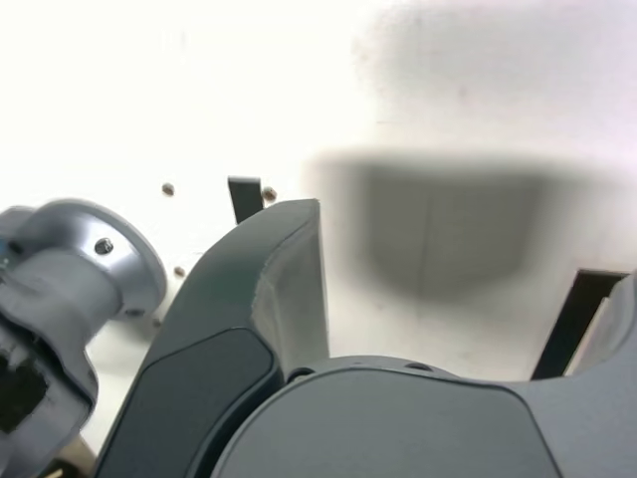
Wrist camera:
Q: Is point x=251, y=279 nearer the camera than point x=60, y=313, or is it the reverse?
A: Point x=251, y=279
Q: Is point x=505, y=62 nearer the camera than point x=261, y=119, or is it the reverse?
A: Point x=505, y=62
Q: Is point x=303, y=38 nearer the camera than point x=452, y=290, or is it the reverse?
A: Point x=303, y=38
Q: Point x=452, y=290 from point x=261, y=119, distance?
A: 14cm
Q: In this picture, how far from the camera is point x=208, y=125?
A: 20cm
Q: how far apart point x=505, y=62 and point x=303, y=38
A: 9cm
